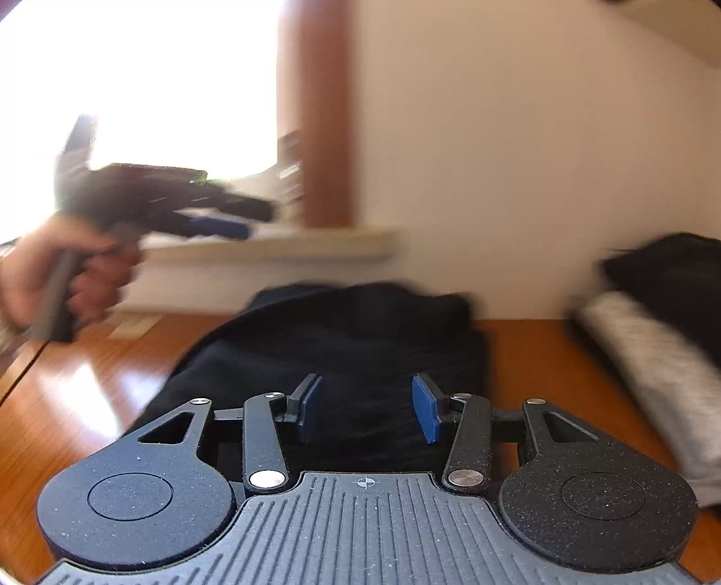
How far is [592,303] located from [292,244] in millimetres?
355

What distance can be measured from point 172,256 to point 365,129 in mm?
293

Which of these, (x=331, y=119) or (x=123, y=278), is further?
(x=331, y=119)

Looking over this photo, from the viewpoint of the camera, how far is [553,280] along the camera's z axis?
398 millimetres

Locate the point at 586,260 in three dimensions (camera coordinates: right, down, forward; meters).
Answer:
(0.292, -0.066, 0.381)

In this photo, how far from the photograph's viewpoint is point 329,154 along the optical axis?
0.356 metres

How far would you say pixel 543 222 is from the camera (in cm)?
37.1

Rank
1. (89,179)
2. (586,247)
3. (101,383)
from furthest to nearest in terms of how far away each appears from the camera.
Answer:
(586,247) → (101,383) → (89,179)

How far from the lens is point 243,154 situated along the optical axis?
48.2 cm

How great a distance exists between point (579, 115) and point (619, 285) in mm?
215

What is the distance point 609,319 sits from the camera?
0.960 ft

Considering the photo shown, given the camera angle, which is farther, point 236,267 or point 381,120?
point 236,267

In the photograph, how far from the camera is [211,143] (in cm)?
47.8

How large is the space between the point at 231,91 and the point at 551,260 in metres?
0.553

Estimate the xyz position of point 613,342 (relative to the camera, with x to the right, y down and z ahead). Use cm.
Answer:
(25.1, 3.3, 27.7)

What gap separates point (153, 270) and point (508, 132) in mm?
528

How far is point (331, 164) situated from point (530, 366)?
309 mm

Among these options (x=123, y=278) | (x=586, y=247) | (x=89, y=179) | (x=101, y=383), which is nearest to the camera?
(x=89, y=179)

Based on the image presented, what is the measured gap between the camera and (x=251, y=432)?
76mm

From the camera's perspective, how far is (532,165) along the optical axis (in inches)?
13.60

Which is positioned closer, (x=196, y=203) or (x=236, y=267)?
(x=196, y=203)

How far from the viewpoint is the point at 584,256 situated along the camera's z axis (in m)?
0.379

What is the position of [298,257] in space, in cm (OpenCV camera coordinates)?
(-8.6, -6.6, 41.9)
